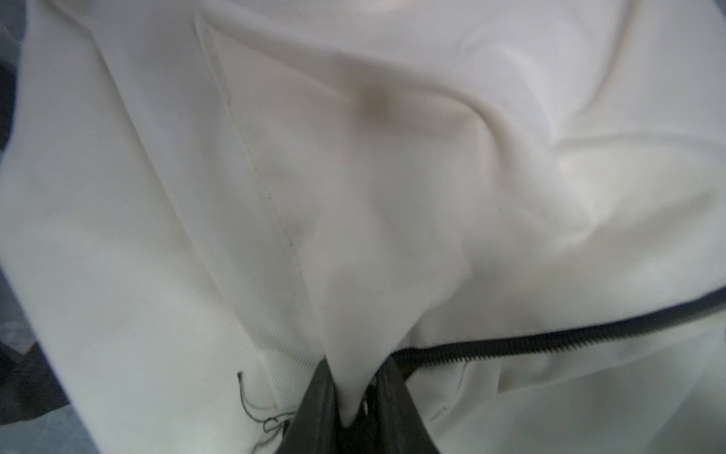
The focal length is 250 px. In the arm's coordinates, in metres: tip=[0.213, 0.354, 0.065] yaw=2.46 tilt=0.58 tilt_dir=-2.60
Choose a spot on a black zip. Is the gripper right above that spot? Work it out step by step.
Black zip: pixel (412, 358)
Going straight down, the gripper lands at: (357, 370)
Offset right in the image ≈ 0.024 m
Offset up in the image ≈ 0.000 m
Image right, in the arm's axes = (cos(yaw), sin(yaw)) = (cos(2.46), sin(2.46)) = (-0.777, 0.630)
Image up, in the arm's axes = (-sin(yaw), cos(yaw)) = (-0.630, -0.777)
Move = offset right * image right + offset up * image up = 0.024 * (-0.777, 0.630) + 0.000 * (-0.630, -0.777) = (-0.019, 0.015) m
Goal = tip + move = (0.213, 0.354) + (-0.019, 0.015) = (0.194, 0.369) m
Length of the move = sqrt((-0.019)^2 + 0.015^2) = 0.024 m
Lined up (within 0.02 m)? 0.024 >= 0.02, so no
